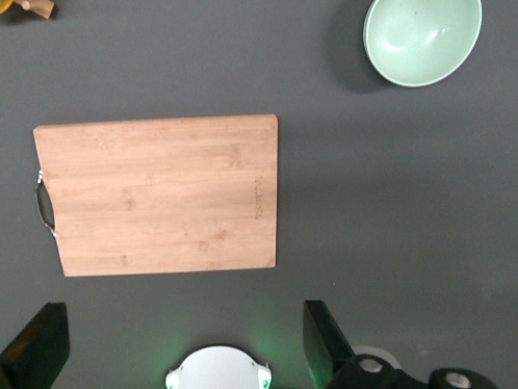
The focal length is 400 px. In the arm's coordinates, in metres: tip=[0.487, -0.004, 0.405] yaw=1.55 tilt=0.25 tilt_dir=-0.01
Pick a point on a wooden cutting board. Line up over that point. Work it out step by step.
Wooden cutting board: at (171, 196)
Spot straight below the gripper: (203, 122)
Offset right in the picture ≈ -0.049 m
Offset up in the picture ≈ -0.107 m
Picture right, in the arm's axes = (cos(yaw), sin(yaw)) = (cos(1.55), sin(1.55)) = (0.021, 1.000)
Picture up, in the arm's axes = (-sin(yaw), cos(yaw)) = (-1.000, 0.021)
Move = offset right × picture right + offset up × picture up = -0.049 × (0.021, 1.000) + (-0.107) × (-1.000, 0.021) = (0.106, -0.051) m
New position = tip + move = (0.487, -0.004) + (0.106, -0.051) = (0.593, -0.055) m
Length of the move = √(0.106² + (-0.051)²) = 0.118 m
Lined up before moving (within 0.02 m)? 0.118 ≥ 0.02, so no
